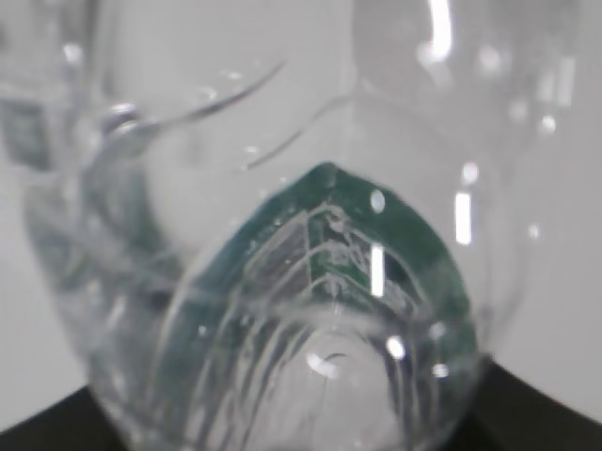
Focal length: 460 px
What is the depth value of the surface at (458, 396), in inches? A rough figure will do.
3
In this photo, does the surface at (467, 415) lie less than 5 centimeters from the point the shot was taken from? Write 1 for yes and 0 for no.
0
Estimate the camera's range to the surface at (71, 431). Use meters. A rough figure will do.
0.06
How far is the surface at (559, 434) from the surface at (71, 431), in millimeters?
64
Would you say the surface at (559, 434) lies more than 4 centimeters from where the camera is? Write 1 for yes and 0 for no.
1
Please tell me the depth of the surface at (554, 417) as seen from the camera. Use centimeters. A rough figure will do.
7
